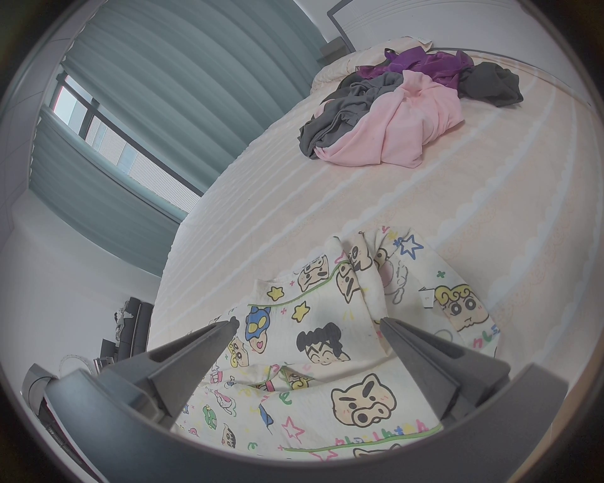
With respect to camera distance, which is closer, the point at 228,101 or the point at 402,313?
the point at 402,313

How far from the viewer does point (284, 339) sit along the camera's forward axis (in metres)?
0.148

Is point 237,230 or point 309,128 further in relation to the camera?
point 237,230

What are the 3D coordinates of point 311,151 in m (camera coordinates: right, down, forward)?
(0.022, -0.198, 0.327)

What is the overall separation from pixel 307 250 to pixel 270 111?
1.442 m

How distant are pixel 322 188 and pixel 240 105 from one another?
4.439 feet

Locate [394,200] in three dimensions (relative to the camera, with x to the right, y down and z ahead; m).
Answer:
(0.115, -0.052, 0.181)

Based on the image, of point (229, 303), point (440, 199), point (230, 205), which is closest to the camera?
point (440, 199)

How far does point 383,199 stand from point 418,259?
3.53 inches

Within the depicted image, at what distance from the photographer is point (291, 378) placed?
0.478 ft

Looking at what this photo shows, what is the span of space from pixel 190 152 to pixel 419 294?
5.622ft

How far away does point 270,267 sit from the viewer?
10.03 inches

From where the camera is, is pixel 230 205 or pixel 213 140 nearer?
pixel 230 205

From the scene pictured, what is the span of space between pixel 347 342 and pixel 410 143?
9.39 inches

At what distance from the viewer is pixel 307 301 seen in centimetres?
15.7

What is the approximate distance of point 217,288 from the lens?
0.328 m

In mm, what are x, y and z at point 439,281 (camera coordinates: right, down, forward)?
(123, 35, 116)

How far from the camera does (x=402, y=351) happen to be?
0.063 metres

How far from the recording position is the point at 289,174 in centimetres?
37.4

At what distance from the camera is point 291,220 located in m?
0.281

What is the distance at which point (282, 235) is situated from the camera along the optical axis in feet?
0.903

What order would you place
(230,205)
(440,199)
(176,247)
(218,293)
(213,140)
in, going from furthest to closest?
(213,140) > (176,247) > (230,205) > (218,293) > (440,199)

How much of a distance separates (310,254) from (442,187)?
187 millimetres
